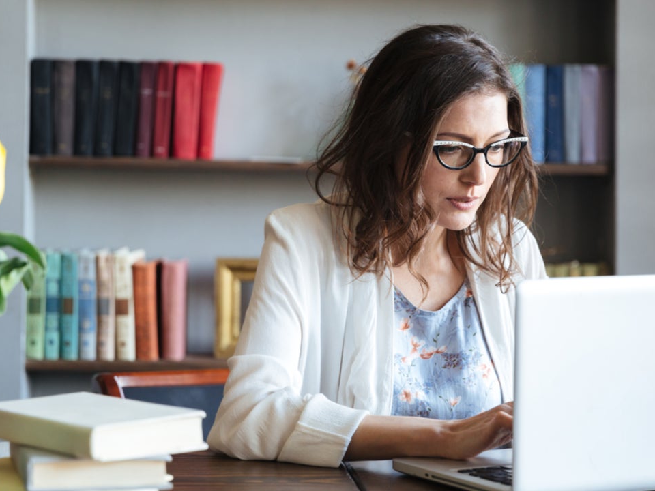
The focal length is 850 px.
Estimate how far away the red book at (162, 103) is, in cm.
260.4
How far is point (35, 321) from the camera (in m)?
2.594
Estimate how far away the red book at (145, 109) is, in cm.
260.2
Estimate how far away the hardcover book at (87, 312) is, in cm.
257.2
